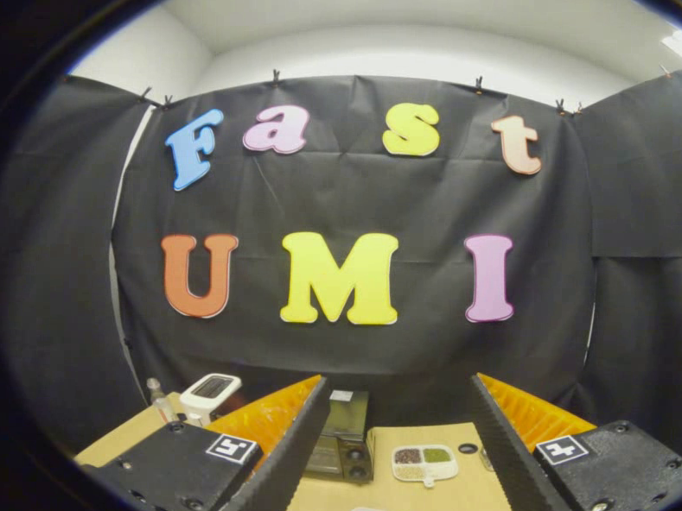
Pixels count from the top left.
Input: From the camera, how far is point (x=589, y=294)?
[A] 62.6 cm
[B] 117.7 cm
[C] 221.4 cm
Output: [A] 62.6 cm
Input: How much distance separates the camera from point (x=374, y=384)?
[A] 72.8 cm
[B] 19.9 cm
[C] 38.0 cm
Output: [A] 72.8 cm
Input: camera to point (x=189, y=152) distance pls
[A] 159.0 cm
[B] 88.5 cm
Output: [B] 88.5 cm
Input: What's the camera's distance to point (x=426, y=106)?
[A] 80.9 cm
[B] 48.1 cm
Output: [A] 80.9 cm
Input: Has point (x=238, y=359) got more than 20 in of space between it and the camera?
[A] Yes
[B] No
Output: [A] Yes
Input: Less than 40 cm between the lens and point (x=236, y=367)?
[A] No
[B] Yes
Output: [A] No
